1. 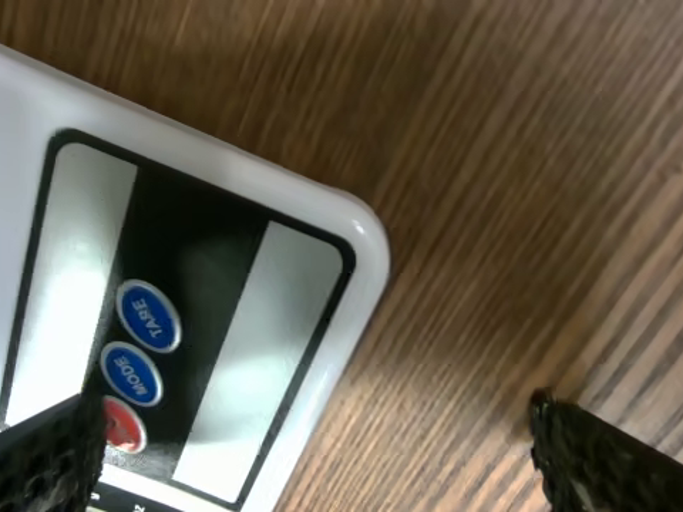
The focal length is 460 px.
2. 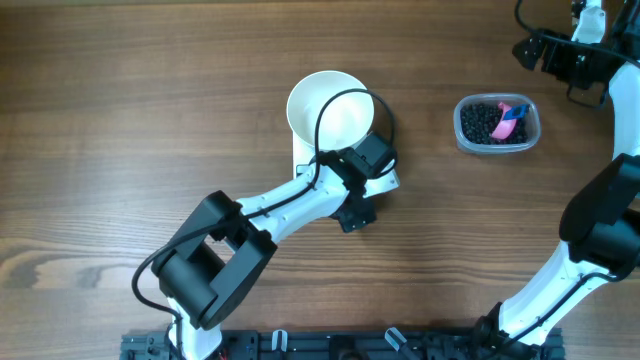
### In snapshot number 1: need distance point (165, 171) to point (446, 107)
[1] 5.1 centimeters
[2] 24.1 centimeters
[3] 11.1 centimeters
1

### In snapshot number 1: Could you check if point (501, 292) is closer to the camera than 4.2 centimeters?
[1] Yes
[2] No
2

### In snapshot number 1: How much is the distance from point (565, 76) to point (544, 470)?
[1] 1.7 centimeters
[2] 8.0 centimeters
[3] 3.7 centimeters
2

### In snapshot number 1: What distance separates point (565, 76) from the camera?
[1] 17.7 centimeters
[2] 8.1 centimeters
2

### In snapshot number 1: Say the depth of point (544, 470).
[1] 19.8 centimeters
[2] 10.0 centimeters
2

